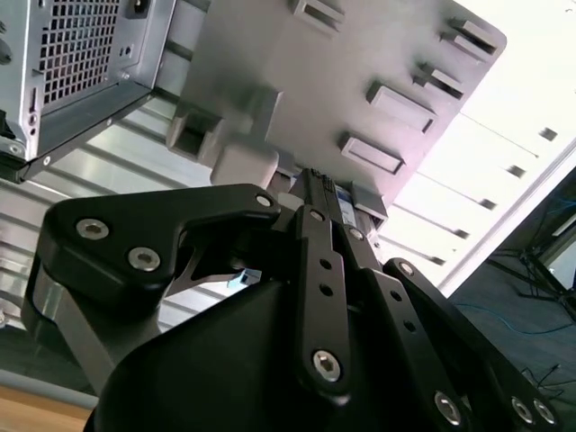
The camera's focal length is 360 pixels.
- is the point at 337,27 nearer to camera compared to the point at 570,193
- yes
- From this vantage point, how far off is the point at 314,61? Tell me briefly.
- Estimated at 28.3 cm.
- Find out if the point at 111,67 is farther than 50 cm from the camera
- no
